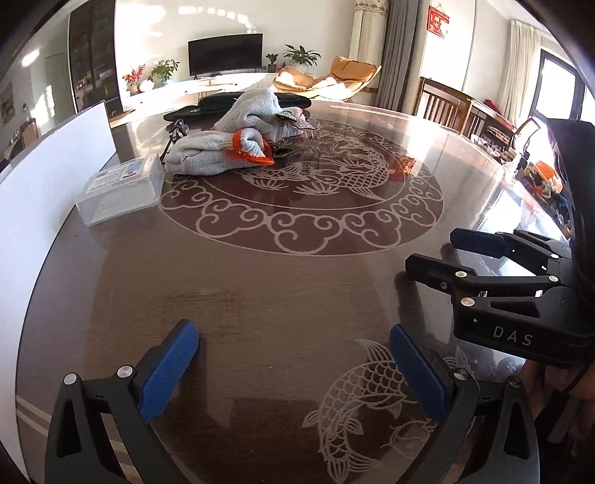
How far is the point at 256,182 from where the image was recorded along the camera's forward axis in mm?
209

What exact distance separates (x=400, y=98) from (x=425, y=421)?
276.5cm

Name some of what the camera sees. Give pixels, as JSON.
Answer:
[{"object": "white container wall", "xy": [45, 179]}, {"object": "clear plastic box", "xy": [119, 190]}]

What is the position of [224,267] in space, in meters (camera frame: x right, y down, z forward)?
(-0.043, 0.006, 0.145)

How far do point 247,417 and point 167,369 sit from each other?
0.045 m

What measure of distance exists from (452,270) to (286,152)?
202mm

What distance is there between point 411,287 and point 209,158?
20.3cm

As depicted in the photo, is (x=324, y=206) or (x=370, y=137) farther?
(x=370, y=137)

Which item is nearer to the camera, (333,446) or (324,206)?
(333,446)

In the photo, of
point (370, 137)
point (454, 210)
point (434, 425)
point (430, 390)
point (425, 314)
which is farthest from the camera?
point (370, 137)

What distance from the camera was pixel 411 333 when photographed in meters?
0.094

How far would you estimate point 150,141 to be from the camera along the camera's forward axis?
29.4 centimetres

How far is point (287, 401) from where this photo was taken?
9.6cm

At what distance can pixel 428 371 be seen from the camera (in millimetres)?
67

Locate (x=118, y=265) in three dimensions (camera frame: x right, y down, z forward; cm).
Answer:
(-13.2, 0.5, 13.8)

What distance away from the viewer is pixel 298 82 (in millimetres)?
1572

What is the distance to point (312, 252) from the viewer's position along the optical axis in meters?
0.157

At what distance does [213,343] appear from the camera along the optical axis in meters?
0.112
